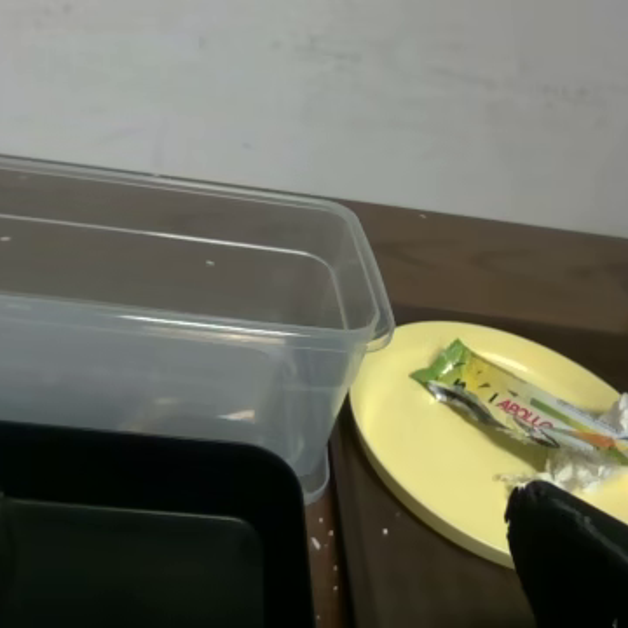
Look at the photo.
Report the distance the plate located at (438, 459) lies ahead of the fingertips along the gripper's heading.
Roughly 176 millimeters ahead of the tips.
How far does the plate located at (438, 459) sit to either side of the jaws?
Around 100 millimeters to the right.
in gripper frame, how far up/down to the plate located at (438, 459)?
Shift 138 millimeters down.
